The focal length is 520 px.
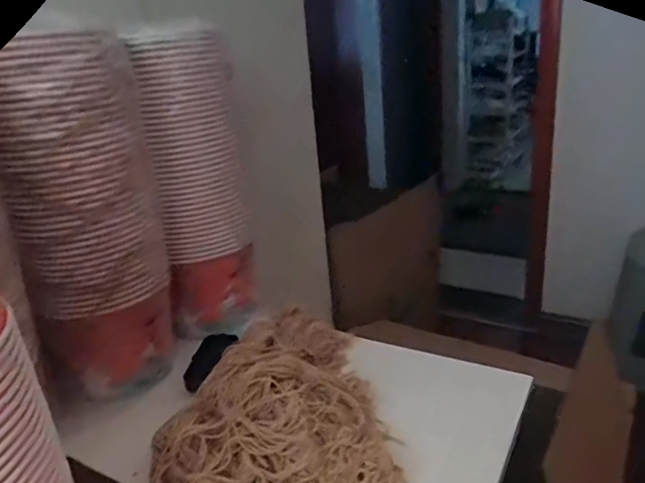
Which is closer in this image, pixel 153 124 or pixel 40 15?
pixel 153 124

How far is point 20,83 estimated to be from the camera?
509 millimetres

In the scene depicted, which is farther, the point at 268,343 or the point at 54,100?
the point at 268,343

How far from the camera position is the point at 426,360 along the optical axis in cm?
75.5

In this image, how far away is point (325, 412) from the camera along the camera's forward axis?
1.795ft

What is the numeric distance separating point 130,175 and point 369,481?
1.354 ft

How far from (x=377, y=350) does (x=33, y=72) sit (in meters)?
0.55

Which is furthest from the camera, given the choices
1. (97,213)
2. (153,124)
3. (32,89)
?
(153,124)

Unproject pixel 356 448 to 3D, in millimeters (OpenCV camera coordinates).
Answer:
(33, 205, 519)

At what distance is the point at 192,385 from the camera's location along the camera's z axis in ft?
2.19

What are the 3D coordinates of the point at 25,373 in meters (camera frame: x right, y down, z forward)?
(-0.203, 0.091, 0.359)

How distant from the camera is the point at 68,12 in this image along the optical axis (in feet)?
3.72

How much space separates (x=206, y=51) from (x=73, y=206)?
29.2 cm

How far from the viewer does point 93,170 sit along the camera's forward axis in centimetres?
56.1

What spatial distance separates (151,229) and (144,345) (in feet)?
0.49

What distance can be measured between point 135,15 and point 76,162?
362 mm

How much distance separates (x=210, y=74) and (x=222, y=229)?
0.21 meters

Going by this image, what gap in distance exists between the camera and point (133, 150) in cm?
60.3

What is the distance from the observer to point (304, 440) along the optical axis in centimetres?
51.1

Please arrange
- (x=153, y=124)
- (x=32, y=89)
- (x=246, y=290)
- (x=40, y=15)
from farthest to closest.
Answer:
(x=40, y=15)
(x=246, y=290)
(x=153, y=124)
(x=32, y=89)

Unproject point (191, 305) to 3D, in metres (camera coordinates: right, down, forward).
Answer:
(-0.192, 0.093, 0.770)

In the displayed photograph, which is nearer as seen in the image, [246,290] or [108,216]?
[108,216]

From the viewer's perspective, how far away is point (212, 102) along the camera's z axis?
679mm
